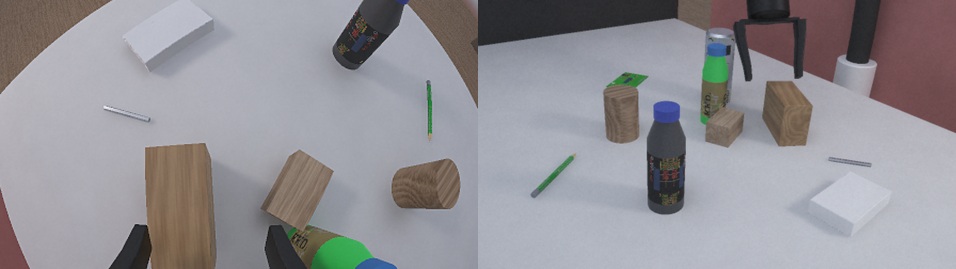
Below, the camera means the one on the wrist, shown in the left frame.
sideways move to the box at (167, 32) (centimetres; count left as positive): +4.7
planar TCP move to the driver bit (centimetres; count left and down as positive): (+9.1, -4.9)
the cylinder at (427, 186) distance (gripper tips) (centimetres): 21.9
